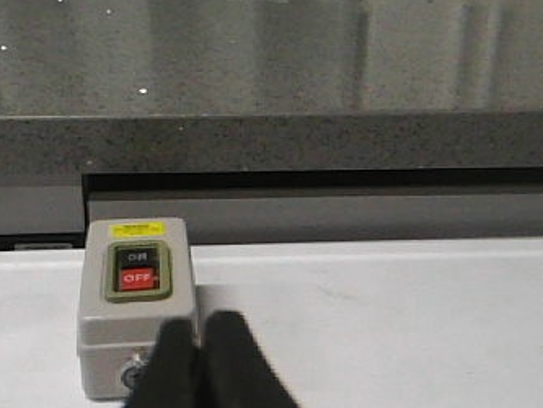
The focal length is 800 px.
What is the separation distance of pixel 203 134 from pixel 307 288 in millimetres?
115

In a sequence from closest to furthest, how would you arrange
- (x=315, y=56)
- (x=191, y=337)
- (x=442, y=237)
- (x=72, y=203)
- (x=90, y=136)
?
1. (x=191, y=337)
2. (x=90, y=136)
3. (x=72, y=203)
4. (x=442, y=237)
5. (x=315, y=56)

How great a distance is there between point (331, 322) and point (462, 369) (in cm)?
7.5

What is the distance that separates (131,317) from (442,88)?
0.965ft

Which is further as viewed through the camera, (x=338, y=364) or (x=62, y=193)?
(x=62, y=193)

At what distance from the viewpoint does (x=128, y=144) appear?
0.500m

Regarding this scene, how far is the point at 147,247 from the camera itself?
43.4cm

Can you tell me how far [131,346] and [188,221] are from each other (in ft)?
0.562

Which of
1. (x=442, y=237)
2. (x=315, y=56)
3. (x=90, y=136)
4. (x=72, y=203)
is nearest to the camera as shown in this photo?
(x=90, y=136)

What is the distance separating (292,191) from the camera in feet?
1.801

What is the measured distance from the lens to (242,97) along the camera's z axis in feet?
1.764

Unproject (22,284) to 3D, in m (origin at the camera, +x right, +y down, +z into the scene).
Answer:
(-0.154, 0.050, 0.488)

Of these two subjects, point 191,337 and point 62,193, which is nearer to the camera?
point 191,337

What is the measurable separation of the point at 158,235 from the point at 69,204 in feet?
0.364

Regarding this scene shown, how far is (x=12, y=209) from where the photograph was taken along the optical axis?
0.524 m

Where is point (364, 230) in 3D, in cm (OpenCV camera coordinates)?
(6.4, 1.8, 56.9)

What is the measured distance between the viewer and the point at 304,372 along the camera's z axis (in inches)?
16.94

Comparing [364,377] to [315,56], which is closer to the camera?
[364,377]

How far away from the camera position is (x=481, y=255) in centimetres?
55.5

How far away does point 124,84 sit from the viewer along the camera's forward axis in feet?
1.825

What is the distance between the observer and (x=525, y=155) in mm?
541

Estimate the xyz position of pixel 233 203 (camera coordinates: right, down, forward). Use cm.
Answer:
(-2.5, -0.1, 54.3)

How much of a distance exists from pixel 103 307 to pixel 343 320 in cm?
15.3
